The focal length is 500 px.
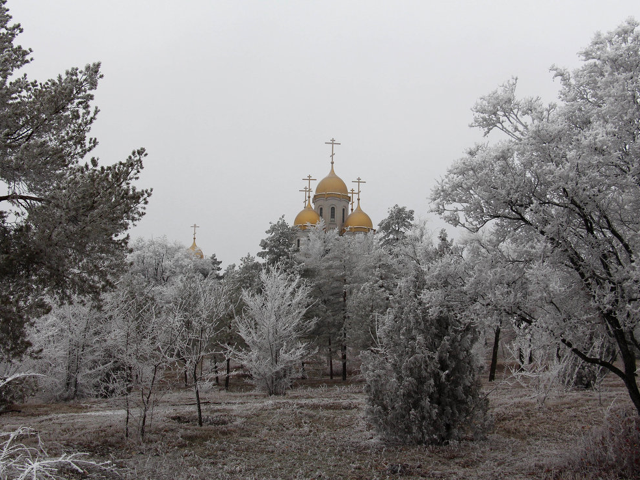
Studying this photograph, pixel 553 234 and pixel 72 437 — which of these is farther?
pixel 72 437

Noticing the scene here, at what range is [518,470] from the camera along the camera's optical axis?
7753 millimetres

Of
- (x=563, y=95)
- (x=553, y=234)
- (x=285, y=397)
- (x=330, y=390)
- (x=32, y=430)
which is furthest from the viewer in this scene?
(x=330, y=390)

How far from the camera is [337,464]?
863cm

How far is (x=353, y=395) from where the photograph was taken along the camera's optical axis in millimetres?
18726

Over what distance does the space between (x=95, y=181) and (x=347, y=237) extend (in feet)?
71.4

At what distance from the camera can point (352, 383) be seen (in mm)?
25422

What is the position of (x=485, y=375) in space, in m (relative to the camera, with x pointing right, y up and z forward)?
(8.66, -7.09, 26.14)

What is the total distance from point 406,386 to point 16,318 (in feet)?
23.1

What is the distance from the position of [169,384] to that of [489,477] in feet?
22.3

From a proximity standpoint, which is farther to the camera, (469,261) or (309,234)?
(309,234)

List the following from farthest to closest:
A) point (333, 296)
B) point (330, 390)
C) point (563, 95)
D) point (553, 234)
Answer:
point (333, 296)
point (330, 390)
point (563, 95)
point (553, 234)

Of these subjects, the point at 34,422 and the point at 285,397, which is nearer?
the point at 34,422

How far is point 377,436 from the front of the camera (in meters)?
10.2

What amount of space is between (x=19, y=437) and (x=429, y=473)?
26.0 ft

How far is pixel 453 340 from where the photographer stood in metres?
9.62

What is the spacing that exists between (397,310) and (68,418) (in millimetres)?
9507

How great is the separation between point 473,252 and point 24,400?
8.95 metres

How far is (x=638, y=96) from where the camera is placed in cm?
706

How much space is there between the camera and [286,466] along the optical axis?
8507mm

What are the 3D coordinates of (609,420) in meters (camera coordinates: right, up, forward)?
(4.61, -2.87, 7.91)

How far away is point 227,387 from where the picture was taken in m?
25.9

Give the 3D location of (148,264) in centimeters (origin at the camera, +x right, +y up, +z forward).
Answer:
(-1095, -156, 3247)
